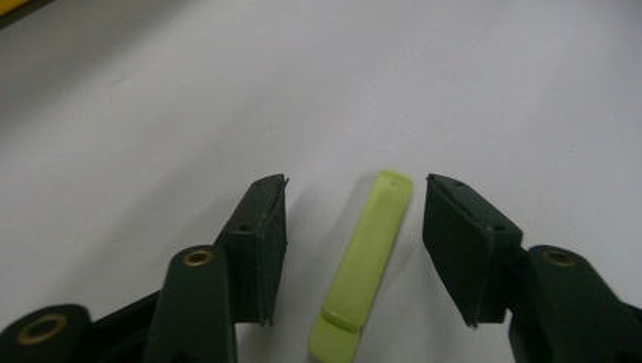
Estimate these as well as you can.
Q: Report the depth value at the green stick near (364, 265).
A: Close to 4.0 in.
Q: distance camera the surface at (448, 115)
A: The camera is 5.5 in from the surface at (448, 115).
Q: How far away does the surface at (88, 218) sit from the point where this was shot?
A: The depth is 4.5 in.
Q: Depth check: which is nearer the camera, the surface at (227, 206) or the surface at (59, 91)?
A: the surface at (227, 206)
Q: please estimate depth for the surface at (320, 153)
A: That's 5.1 in.
